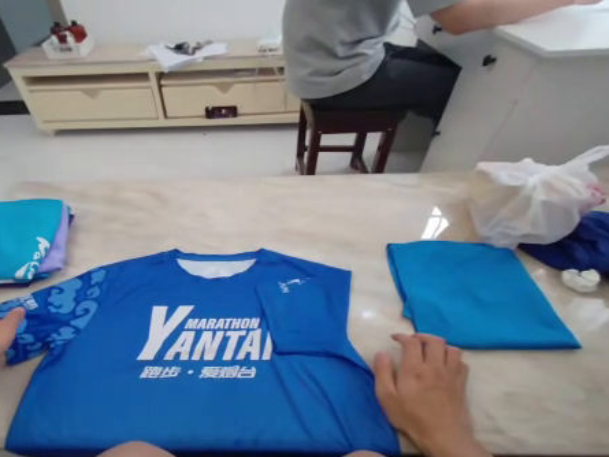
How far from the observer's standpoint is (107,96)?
1911mm

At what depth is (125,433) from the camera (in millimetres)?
436

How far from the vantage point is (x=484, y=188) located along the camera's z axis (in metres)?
0.766

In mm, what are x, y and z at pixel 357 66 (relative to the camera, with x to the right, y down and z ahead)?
(122, -549, 1185)

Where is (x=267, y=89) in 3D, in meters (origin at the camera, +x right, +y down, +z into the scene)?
(-0.182, -0.831, 1.998)

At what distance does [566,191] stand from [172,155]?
161.0 cm

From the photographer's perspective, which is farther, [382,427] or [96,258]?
[96,258]

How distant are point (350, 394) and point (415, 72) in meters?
1.125

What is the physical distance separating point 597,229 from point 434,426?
20.61 inches

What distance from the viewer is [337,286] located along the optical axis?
66.7 centimetres

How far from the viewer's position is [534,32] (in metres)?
1.014

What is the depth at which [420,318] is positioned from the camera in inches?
24.56

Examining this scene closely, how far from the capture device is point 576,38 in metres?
0.977

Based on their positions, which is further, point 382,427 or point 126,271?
point 126,271

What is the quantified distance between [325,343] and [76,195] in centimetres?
66.4

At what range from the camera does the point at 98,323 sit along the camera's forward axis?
56.2cm

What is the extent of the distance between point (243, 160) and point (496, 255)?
1.347 metres

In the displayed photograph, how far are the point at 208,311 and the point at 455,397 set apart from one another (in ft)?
1.100

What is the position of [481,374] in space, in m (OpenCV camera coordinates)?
(0.217, 0.246, 0.569)

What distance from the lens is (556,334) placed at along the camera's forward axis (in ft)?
2.032
